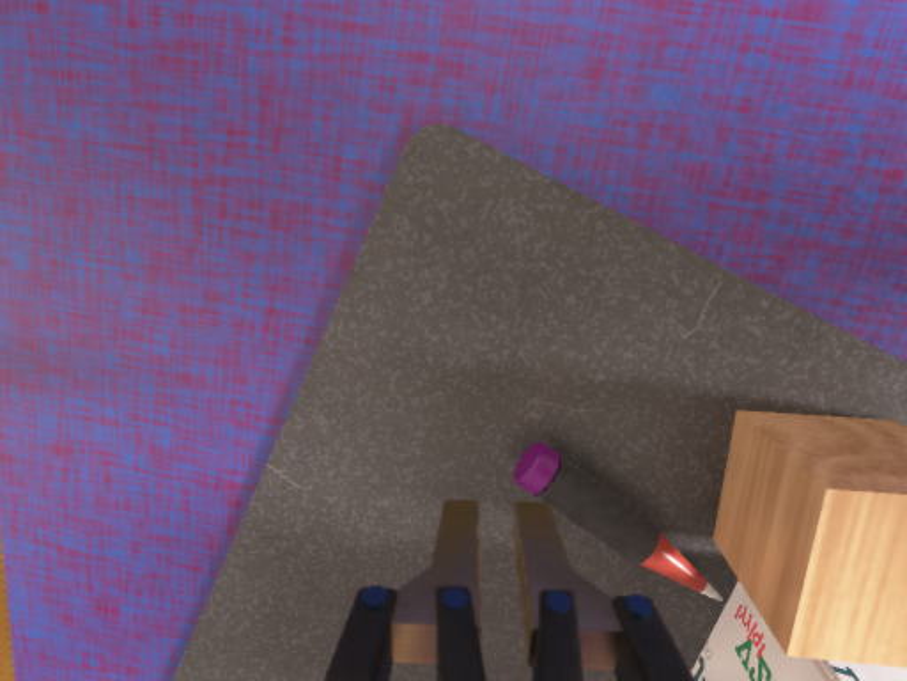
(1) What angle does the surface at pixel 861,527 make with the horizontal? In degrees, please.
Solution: 0°
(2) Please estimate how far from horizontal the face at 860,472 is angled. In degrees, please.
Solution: 90°
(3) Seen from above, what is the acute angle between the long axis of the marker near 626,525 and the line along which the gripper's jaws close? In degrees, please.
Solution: 34°
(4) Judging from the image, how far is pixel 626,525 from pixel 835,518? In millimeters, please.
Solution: 59 mm
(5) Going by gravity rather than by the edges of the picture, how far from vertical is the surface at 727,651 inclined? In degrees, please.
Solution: 0°
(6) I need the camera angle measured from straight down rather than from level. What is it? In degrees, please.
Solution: 16°
